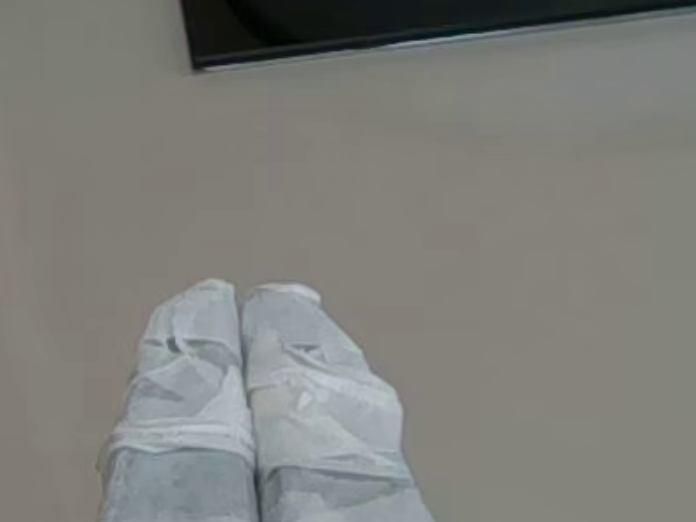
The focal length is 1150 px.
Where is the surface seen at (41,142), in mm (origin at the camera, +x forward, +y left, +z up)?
(372, 101, 39)

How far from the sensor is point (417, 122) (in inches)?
14.89

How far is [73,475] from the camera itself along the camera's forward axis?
11.09 inches

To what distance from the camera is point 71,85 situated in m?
0.39

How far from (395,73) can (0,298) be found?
152 mm

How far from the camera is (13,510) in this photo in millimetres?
275

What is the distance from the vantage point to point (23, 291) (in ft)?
1.07

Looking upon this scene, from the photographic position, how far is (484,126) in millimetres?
377

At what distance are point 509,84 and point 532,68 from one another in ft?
0.04

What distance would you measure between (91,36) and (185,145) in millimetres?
73

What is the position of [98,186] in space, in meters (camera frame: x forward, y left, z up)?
(0.357, 0.079, 0.023)

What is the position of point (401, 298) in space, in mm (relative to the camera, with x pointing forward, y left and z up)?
(327, -13, -11)

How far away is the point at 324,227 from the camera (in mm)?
345

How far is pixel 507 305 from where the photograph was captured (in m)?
0.33

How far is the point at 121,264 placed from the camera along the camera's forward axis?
33.4 cm
